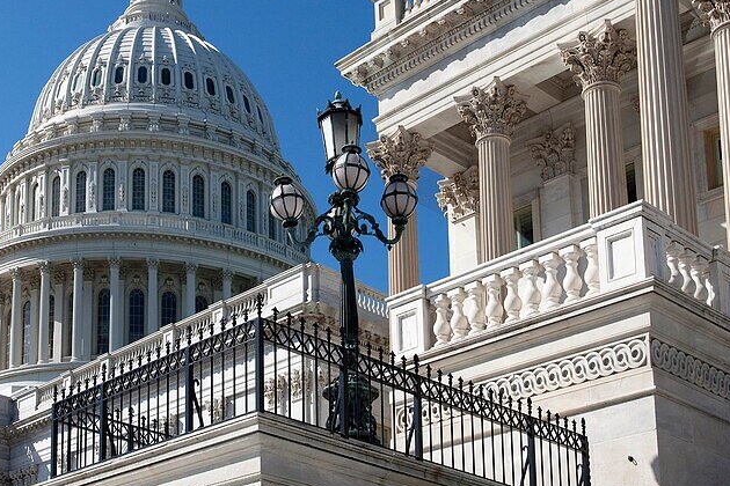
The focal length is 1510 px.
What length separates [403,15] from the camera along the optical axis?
40.4 m

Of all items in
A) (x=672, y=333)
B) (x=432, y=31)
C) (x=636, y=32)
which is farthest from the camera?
(x=432, y=31)

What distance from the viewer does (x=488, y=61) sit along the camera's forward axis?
124 ft

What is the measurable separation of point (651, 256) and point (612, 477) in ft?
9.58

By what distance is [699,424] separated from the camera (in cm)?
1908

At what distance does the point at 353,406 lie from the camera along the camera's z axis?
16773mm

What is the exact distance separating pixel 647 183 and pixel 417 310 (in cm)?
744

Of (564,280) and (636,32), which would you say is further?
(636,32)

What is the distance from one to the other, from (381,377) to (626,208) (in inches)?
212

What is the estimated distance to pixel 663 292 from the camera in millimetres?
18867

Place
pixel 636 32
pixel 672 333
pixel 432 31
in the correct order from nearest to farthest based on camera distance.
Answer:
pixel 672 333, pixel 636 32, pixel 432 31

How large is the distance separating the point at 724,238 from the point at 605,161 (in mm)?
3092

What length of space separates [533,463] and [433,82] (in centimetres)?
2298

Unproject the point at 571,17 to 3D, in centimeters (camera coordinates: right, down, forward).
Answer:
(487, -532, 3582)

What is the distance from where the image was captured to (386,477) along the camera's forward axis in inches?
611

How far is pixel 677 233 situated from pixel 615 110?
14.5 metres

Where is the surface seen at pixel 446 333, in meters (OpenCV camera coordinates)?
(1.16, 1.30, 21.78)

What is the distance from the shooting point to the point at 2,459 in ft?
210

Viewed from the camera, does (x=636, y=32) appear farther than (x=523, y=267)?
Yes

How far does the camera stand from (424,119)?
128ft

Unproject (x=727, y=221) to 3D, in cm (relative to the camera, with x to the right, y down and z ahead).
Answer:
(683, -42, 2910)

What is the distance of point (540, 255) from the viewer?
20811mm

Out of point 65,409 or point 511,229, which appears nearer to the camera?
point 65,409
